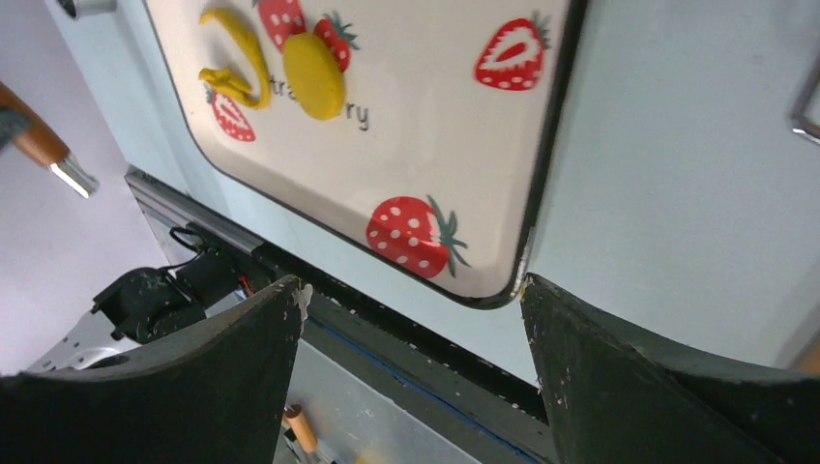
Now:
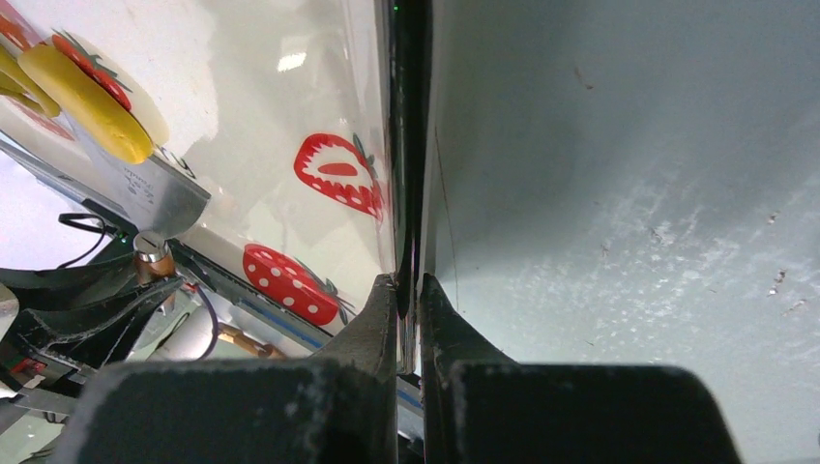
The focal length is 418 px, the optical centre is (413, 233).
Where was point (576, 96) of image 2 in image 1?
out of view
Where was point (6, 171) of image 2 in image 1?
[128, 205]
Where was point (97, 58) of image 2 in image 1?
[340, 30]
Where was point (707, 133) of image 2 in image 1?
out of view
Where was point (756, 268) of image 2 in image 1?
[739, 62]
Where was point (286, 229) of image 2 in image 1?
[419, 161]
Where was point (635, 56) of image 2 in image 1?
out of view
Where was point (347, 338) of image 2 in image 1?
on the gripper
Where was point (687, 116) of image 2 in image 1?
out of view
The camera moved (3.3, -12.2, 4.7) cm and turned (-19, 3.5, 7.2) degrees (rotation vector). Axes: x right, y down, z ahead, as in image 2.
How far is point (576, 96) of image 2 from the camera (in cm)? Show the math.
Same point in image 1: out of view, so can't triangulate
Depth ≈ 6.5 cm
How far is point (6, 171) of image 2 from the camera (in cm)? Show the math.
Same point in image 1: (128, 205)
Lens distortion: small
Without the rotation = (128, 205) rotated by (19, -3.5, -7.2) degrees = (57, 96)
Shift in y = 96 − 171 = -75 px
Pixels from centre = 96 − 233 = -137 px
Depth = (focal length × move down − pixels from centre × move ahead) / shift = (418 × (-12.2) − (-137) × 4.7) / (-75) = (-5099.6 − (-643.9)) / (-75) = -4455.7 / (-75) = 59.4 cm
